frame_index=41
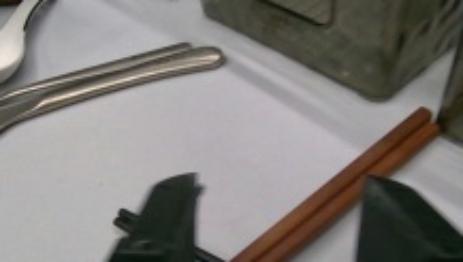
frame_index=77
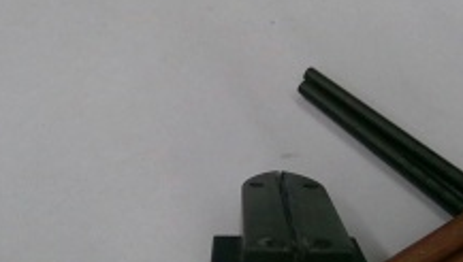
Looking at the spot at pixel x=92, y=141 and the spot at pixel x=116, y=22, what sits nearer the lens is the spot at pixel x=92, y=141.
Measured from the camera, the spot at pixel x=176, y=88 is 14.5 cm away.
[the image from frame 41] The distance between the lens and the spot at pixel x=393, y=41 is 21.6 cm.
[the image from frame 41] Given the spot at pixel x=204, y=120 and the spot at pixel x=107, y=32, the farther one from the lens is the spot at pixel x=107, y=32.
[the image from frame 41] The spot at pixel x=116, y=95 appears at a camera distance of 27.3 cm.
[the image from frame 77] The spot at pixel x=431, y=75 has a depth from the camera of 13.5 cm.
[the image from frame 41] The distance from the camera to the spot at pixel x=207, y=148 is 23.1 cm.
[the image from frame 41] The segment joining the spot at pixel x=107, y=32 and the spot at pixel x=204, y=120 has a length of 12.2 cm.
